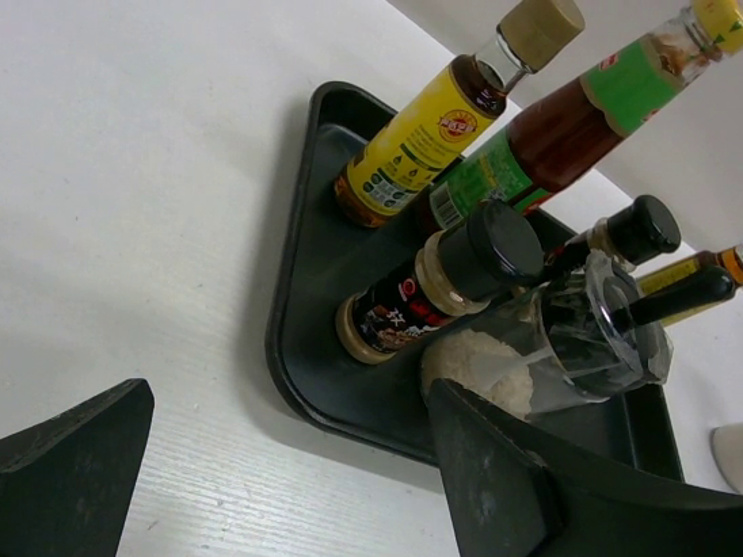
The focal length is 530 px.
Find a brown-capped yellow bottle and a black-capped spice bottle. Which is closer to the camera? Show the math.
Brown-capped yellow bottle: at (464, 100), depth ≈ 25.5 cm
Black-capped spice bottle: at (467, 264), depth ≈ 21.8 cm
Depths: 21.8 < 25.5
Closer to the camera: black-capped spice bottle
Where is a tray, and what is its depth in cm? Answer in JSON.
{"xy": [373, 405], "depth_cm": 28.4}
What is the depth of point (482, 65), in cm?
24.9
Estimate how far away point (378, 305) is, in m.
0.260
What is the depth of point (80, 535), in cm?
10.5
